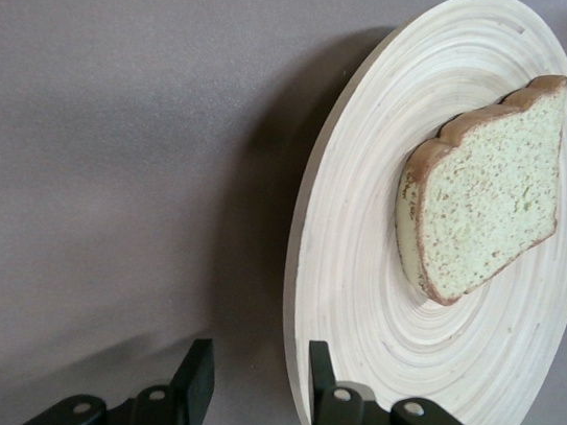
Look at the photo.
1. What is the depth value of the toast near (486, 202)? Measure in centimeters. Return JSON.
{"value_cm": 24.9}
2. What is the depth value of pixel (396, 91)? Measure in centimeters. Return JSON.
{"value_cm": 20.0}
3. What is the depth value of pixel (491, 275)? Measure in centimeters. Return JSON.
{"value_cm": 26.6}
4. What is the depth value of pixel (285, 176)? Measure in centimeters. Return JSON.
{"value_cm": 19.8}
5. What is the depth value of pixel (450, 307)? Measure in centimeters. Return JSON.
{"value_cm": 27.2}
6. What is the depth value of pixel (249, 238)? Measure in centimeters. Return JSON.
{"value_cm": 19.0}
